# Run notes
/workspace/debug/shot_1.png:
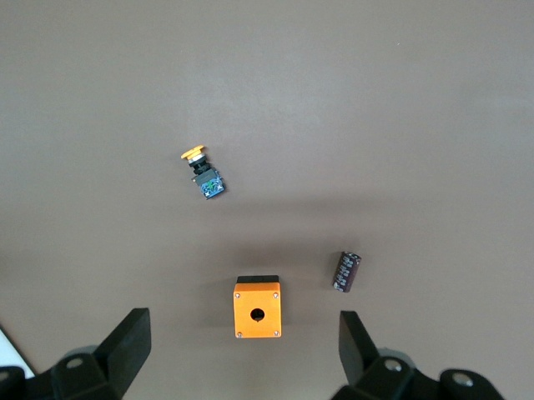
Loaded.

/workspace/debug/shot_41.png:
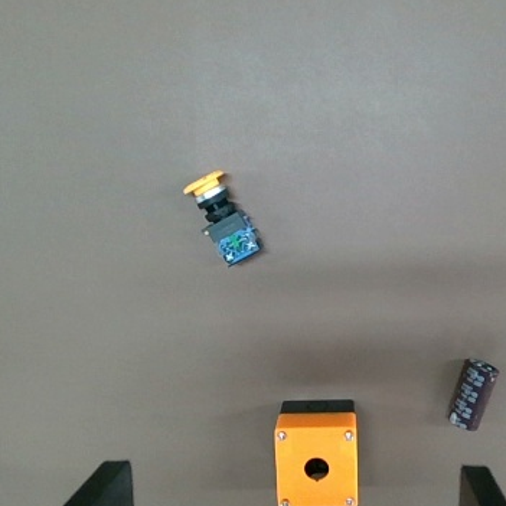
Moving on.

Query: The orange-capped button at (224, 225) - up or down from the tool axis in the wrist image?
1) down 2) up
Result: 2
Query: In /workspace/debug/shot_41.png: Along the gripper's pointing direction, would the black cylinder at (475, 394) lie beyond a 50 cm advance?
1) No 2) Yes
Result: 1
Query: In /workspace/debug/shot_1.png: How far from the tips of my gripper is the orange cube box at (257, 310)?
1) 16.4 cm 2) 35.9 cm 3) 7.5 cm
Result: 2
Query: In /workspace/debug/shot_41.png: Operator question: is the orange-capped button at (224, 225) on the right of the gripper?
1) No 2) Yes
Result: 1
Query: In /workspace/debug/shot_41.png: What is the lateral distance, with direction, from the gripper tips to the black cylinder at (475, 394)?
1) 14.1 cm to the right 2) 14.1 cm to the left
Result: 1
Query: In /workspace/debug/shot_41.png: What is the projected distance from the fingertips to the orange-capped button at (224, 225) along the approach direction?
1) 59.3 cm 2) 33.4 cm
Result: 2
